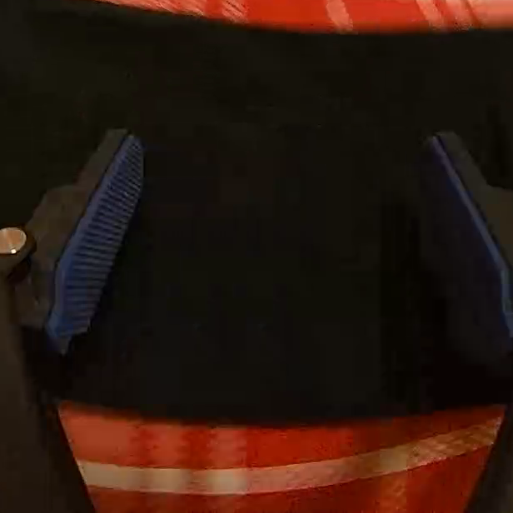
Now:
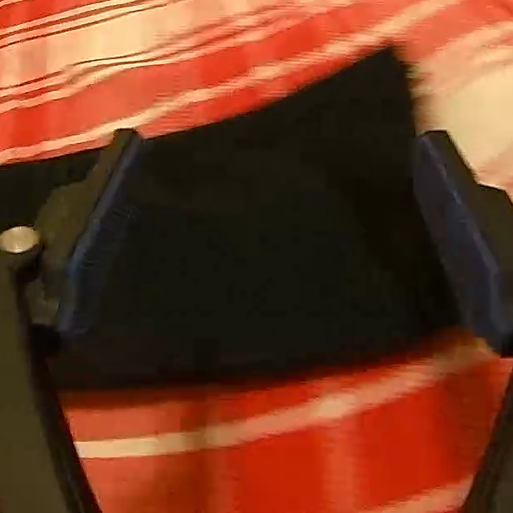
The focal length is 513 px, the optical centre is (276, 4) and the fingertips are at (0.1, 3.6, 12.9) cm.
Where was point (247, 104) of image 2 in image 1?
[300, 20]
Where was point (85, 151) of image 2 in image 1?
out of view
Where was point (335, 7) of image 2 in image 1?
out of view
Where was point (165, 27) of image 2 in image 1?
out of view
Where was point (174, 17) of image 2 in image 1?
out of view
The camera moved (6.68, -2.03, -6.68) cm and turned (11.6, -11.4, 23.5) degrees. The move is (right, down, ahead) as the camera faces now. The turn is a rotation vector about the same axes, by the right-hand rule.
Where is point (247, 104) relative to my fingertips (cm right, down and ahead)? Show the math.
In image 1: (300, 20)
Lens distortion: small
Without the rotation = (300, 20) rotated by (-11.6, 11.4, -23.5) degrees = (431, 92)
Parallax in x = 431 - 247 = 184 px
Pixels from centre = 431 - 276 = 155 px
Depth = (focal length × move right - pixels from centre × move ahead) / parallax = (513 × 6.68 - 155 × (-6.68)) / 184 = (3426.84 - (-1035.4)) / 184 = 4462.24 / 184 = 24.3 cm
Right of the camera = (x - centre x) × depth / focal length = (247 - 276) × 24.3 / 513 = -1.4 cm
Down from the camera = (y - centre y) × depth / focal length = (104 - 4) × 24.3 / 513 = 4.7 cm
From the fingertips = (right, down, depth) - fingertips = (-1.4, 4.7, 24.3) - (0.1, 3.6, 12.9) = (-1.5, 1.1, 11.4) cm
Between the fingers? no
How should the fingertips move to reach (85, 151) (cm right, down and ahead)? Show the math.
In image 1: out of view, so can't triangulate
Depth ≈ 23.3 cm
Right of the camera ≈ -9.4 cm
Down from the camera ≈ 7.3 cm
From the fingertips = (right, down, depth) - fingertips = (-9.4, 7.3, 23.3) - (0.1, 3.6, 12.9) = (-9.5, 3.7, 10.4) cm
Between the fingers? no
